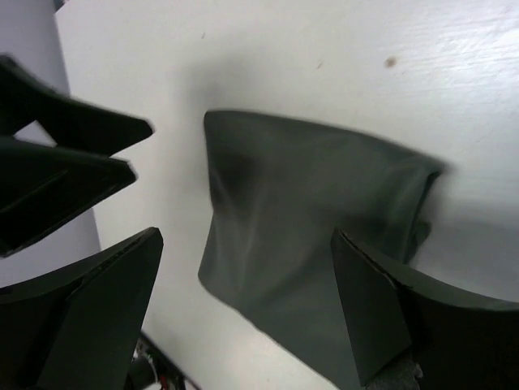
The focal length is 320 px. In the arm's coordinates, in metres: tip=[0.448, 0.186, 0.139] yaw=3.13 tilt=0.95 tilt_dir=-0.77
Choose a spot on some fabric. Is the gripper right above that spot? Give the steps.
Fabric: at (290, 180)
Going straight down, the gripper lands at: (370, 190)
Error right in the image: about -0.073 m
Error up in the image: about -0.005 m, ignoring height (the point only appears above the landing spot because of the viewpoint)
Image right, in the arm's axes = (cos(yaw), sin(yaw)) = (cos(3.13), sin(3.13)) = (-1.000, 0.012)
Image up, in the arm's axes = (-sin(yaw), cos(yaw)) = (-0.012, -1.000)
Move = error right * image right + error up * image up = -0.073 * (-1.000, 0.012) + (-0.005) * (-0.012, -1.000) = (0.073, 0.004) m
Goal = tip + move = (0.448, 0.186) + (0.073, 0.004) = (0.521, 0.190) m
Length of the move = sqrt(0.073^2 + 0.004^2) = 0.073 m
Lined up (within 0.02 m)? 0.073 >= 0.02, so no
